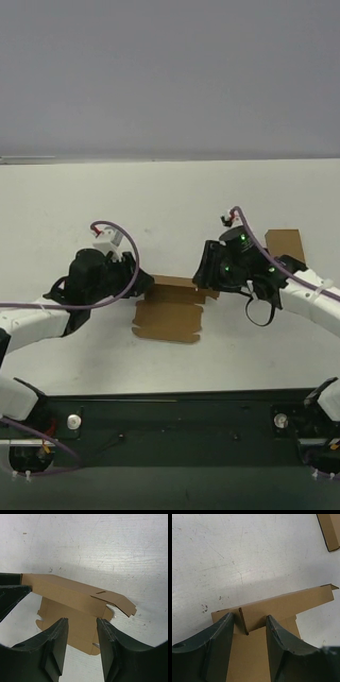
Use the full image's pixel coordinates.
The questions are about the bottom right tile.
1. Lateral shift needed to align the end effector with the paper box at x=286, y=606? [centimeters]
4 centimeters to the right to line up with the paper box at x=286, y=606.
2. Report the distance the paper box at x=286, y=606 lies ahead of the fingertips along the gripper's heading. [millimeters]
20 millimeters along the approach axis.
